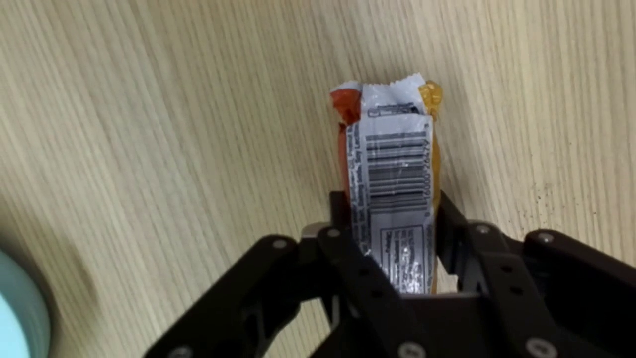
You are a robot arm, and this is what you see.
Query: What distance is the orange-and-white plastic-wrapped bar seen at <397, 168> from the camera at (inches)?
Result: ~5.6 in
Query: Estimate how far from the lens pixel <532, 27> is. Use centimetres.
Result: ~16.5 cm
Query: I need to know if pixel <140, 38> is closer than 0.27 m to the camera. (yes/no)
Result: yes
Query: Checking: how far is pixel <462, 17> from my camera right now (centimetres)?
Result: ~16.6 cm
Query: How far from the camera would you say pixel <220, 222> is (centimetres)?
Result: ~19.2 cm
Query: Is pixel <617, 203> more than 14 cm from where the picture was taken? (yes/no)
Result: yes
